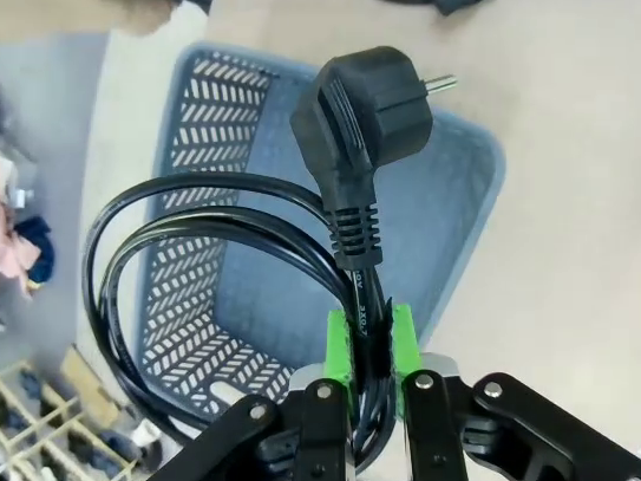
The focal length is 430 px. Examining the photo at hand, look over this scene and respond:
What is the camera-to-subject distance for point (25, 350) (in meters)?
2.436

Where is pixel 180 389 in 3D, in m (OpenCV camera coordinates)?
(-0.132, 0.140, 0.372)

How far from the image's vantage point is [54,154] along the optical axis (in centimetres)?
180.4

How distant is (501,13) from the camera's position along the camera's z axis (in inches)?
11.51

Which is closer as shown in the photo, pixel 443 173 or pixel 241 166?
pixel 443 173

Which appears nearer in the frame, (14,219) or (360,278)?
(360,278)

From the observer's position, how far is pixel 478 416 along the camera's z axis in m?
0.097

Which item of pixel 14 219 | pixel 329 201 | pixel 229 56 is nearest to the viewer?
pixel 329 201

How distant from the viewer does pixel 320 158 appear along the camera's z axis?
0.125 metres

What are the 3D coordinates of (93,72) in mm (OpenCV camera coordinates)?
(-982, -732, 1585)

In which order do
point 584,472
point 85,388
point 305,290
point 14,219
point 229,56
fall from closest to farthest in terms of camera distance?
point 584,472
point 229,56
point 305,290
point 14,219
point 85,388

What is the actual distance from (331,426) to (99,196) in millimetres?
1945

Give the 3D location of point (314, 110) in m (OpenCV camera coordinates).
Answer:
(-0.002, -0.037, 0.118)

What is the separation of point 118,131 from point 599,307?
176.1 centimetres

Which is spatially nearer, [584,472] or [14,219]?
[584,472]

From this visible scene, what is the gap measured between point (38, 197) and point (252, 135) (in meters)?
2.117

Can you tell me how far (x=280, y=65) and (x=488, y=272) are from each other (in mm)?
241

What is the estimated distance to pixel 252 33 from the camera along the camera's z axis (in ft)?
1.224

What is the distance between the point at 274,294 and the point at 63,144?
1.855 metres

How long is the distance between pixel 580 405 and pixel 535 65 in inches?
12.49

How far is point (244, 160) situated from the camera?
39.8 centimetres

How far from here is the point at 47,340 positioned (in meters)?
2.260

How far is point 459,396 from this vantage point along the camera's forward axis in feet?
0.342
